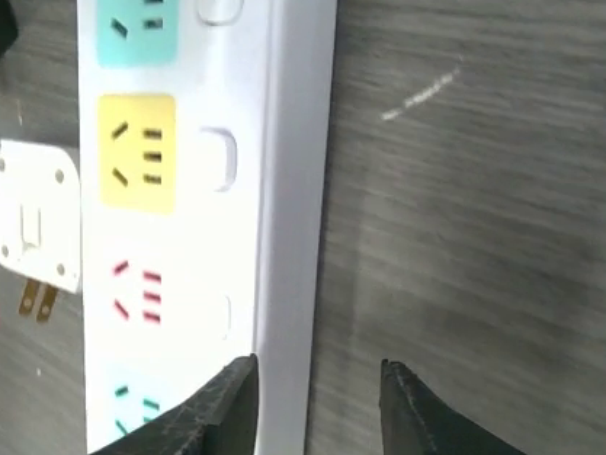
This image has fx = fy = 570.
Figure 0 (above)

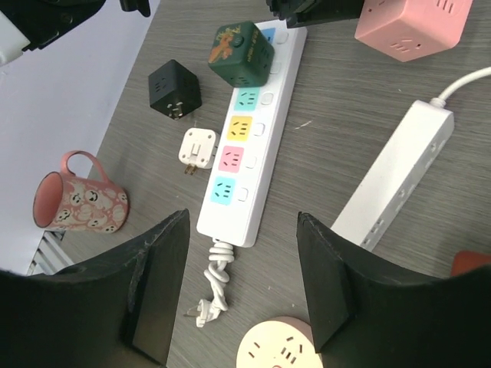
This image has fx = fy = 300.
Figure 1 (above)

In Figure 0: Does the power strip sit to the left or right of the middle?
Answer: left
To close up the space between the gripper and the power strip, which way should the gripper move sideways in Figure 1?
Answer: right
